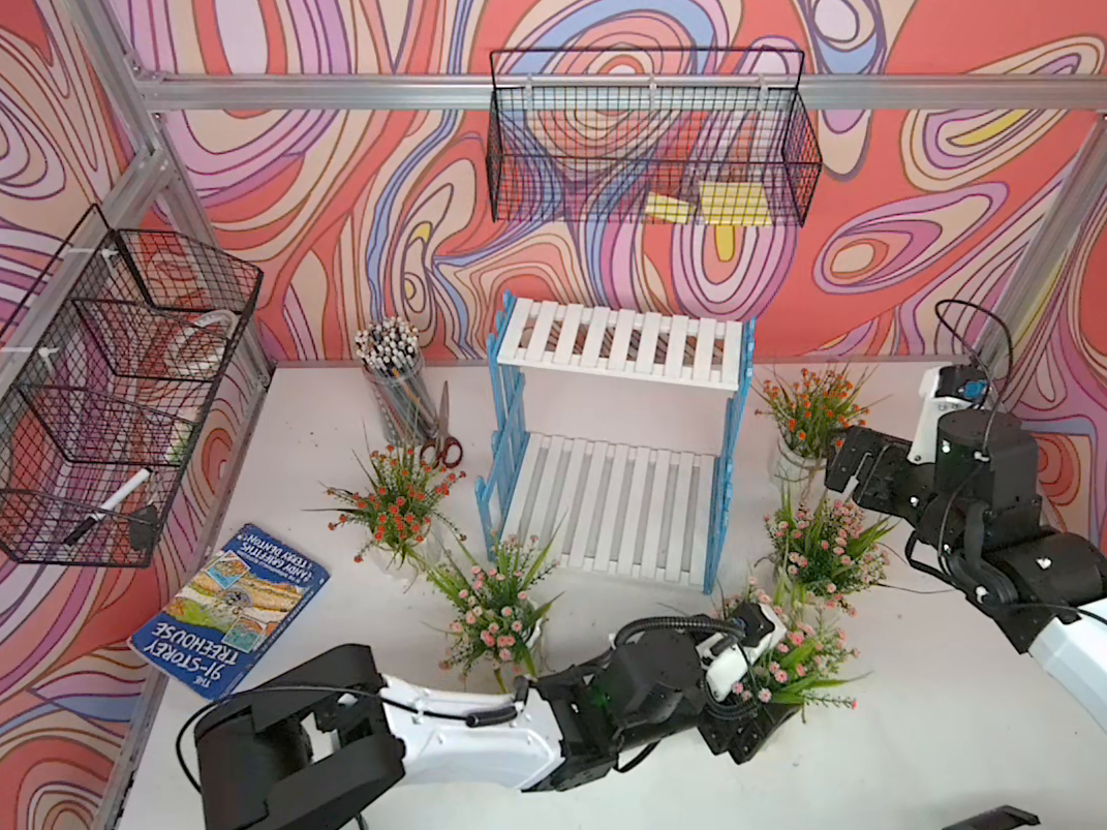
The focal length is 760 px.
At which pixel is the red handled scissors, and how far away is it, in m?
(446, 451), 1.114 m
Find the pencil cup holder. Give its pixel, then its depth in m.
(387, 348), 0.986 m
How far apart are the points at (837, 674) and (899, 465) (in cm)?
20.6
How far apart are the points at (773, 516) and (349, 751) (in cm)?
55.1
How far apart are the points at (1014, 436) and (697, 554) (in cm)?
48.9
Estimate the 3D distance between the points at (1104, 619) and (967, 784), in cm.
44.3
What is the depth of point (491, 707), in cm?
55.7
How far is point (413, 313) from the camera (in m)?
1.187
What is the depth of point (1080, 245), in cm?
104.6
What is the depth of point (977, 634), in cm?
55.2
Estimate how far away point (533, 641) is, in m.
0.850
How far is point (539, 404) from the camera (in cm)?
120.4
